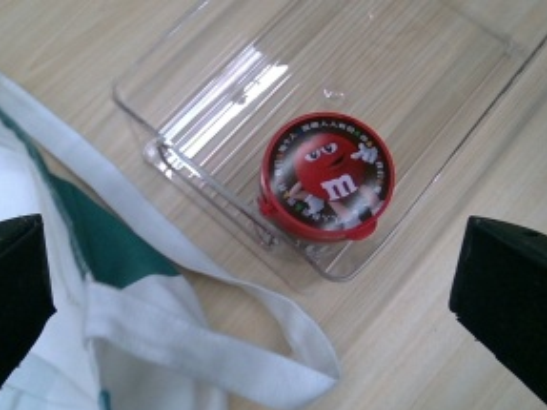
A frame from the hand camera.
<question>How wide is the round red candy tin, so I know how far to open the claw? Give it in centimetres. Answer in JSON.</question>
<answer>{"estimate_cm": 6.4}</answer>
<question>Tell me how far into the scene the round red candy tin sits, measured from the camera. Give it in centimetres. Answer in JSON.</question>
<answer>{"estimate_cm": 19.8}</answer>
